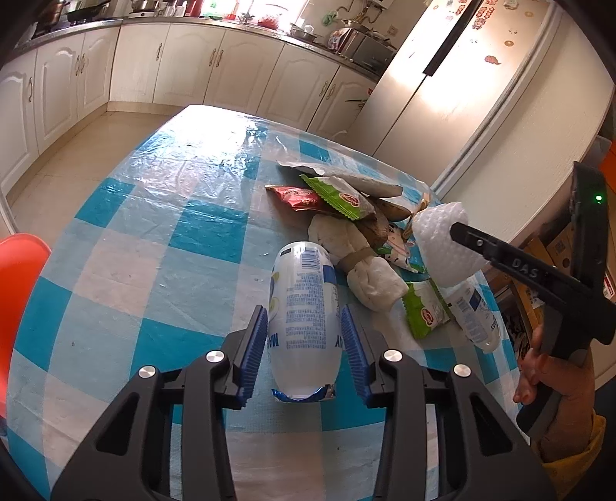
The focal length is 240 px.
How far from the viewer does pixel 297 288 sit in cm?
11.3

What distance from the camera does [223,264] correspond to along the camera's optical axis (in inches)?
6.38

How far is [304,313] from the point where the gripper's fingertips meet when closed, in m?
0.03

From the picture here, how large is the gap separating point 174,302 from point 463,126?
862 mm

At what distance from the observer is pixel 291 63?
1.21 m

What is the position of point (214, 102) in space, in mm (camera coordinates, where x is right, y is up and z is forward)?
(-647, 1068, 1351)

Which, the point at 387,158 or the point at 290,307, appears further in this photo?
the point at 387,158

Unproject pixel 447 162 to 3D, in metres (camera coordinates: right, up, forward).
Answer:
(0.465, 0.290, 0.629)

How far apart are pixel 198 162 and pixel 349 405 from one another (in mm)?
264

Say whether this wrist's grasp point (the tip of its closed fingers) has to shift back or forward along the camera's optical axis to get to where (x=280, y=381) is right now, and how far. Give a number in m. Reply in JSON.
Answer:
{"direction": "back", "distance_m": 0.036}

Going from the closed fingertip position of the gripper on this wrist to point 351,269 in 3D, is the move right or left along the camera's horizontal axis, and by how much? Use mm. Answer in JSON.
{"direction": "right", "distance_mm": 37}

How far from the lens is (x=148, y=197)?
167 mm

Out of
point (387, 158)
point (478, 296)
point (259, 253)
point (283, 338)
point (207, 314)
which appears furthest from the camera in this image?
point (387, 158)

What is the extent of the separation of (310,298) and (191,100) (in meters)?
1.82

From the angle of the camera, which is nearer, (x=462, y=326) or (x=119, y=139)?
(x=462, y=326)

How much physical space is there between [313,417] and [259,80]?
1752 mm

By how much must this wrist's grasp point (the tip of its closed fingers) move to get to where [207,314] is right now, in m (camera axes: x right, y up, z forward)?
(-0.060, -0.004, 0.004)

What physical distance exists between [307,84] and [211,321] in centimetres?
171.5

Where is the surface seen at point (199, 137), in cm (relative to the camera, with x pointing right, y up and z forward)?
(-13.7, 14.8, 25.8)

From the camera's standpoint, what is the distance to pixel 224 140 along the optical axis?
0.900 feet

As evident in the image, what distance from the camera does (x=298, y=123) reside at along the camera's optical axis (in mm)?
1593

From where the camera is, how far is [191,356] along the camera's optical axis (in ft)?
0.37

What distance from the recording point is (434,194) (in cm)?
51.0

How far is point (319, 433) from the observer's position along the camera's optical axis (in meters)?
0.11

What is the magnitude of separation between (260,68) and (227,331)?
168.6cm

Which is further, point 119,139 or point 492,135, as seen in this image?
point 119,139

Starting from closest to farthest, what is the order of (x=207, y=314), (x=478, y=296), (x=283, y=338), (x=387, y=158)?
(x=283, y=338), (x=207, y=314), (x=478, y=296), (x=387, y=158)
